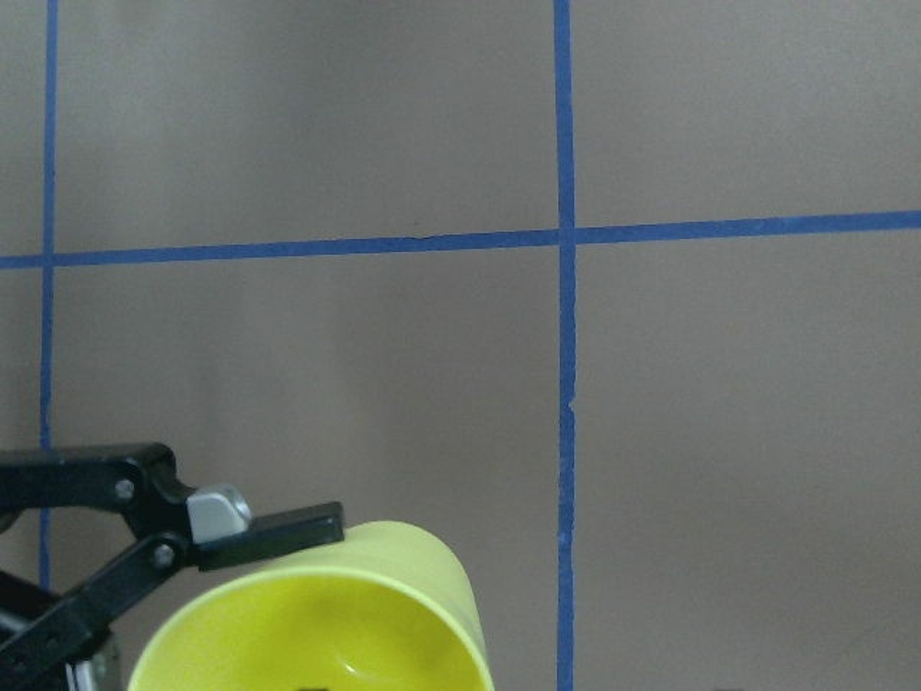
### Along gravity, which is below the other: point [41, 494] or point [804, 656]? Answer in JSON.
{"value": "point [804, 656]"}

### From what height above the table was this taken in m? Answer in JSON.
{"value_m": 0.410}

